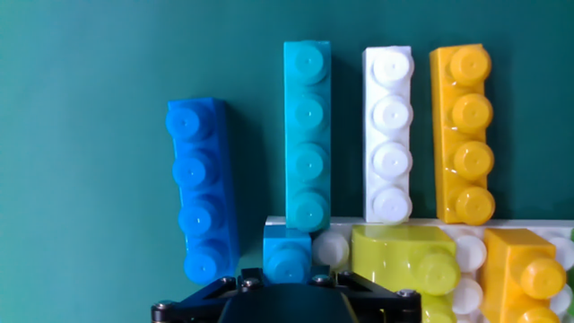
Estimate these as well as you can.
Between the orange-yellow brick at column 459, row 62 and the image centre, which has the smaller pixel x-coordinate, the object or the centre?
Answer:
the centre
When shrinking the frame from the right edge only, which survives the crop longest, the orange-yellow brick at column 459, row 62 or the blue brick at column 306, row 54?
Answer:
the blue brick
